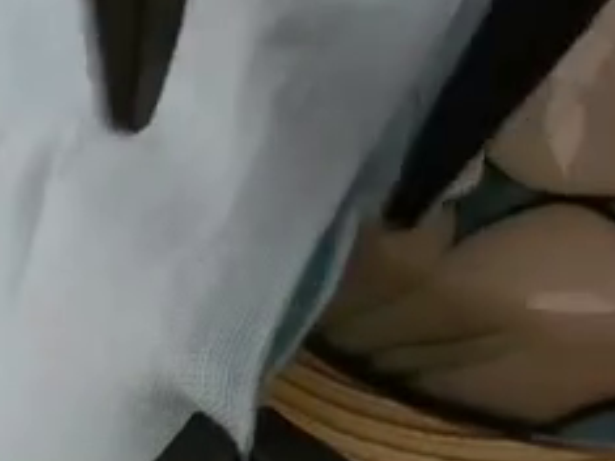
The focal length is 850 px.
[request] Pixel (566, 281) vs pixel (48, 221): is the first one nearer the camera?
[a] No
[b] Yes
[reply] [b] Yes
[request] Report the depth value at pixel (85, 213).
[a] 40.8 cm
[b] 24.0 cm
[c] 69.5 cm
[reply] [b] 24.0 cm
[request] How far into the scene is pixel (582, 45), counting from the camera?
[a] 19.9 cm
[b] 10.7 cm
[reply] [a] 19.9 cm
[request] Quick one: depth of pixel (260, 454)?
[a] 3.5 cm
[b] 5.6 cm
[c] 14.4 cm
[d] 9.0 cm
[reply] [d] 9.0 cm
[request] Pixel (566, 281) is how far from pixel (582, 45)?
[a] 2.5 cm
[b] 5.4 cm
[reply] [b] 5.4 cm
